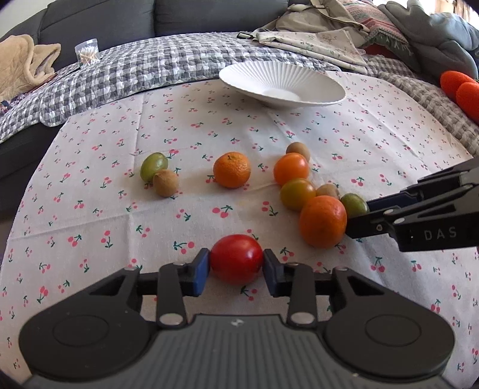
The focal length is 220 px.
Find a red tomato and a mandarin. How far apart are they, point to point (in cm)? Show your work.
Red tomato: pixel (236, 257), depth ≈ 13.4 cm
Mandarin: pixel (232, 170), depth ≈ 20.7 cm
Difference across the image ≈ 6.4 cm
Depth difference = 20.7 - 13.4 = 7.3 cm
Straight-line distance = √(difference across the image² + depth difference²) = √(6.4² + 7.3²) = 9.7 cm
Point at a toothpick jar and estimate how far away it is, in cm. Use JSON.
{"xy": [87, 51], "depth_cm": 42.0}
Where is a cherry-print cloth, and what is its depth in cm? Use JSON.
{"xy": [120, 239], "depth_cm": 18.1}
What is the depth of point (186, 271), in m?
0.105
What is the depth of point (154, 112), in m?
0.334
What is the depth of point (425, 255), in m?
0.159
